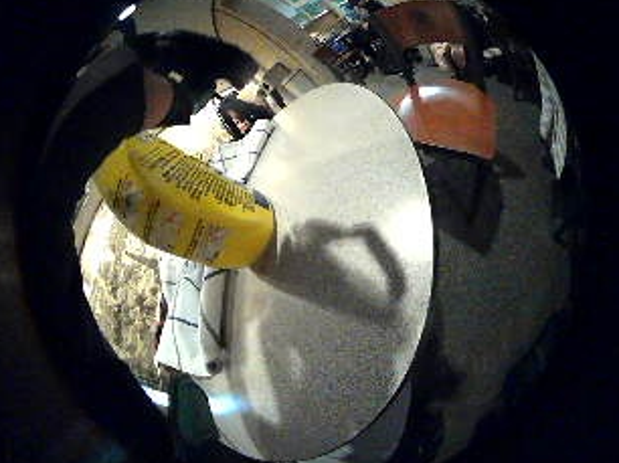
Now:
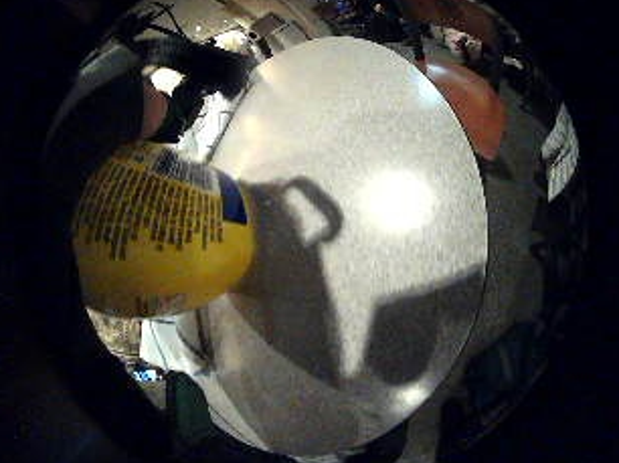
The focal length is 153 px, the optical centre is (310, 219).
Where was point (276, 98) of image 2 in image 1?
[292, 138]
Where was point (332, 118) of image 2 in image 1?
[326, 142]
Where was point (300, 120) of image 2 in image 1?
[308, 148]
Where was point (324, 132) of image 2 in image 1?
[322, 151]
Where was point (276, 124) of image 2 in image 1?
[293, 154]
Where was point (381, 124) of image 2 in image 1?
[351, 137]
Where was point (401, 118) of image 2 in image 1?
[362, 130]
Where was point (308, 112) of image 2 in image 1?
[313, 142]
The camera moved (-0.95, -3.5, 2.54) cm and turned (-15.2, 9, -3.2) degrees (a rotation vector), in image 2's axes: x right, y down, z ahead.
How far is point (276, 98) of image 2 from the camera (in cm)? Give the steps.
Match in image 1: (292, 138)
Lens distortion: too large to triangulate
Depth by eye ≈ 10.3 cm
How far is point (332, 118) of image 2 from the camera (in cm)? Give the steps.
Match in image 1: (326, 142)
Lens distortion: too large to triangulate
Depth by eye ≈ 6.1 cm
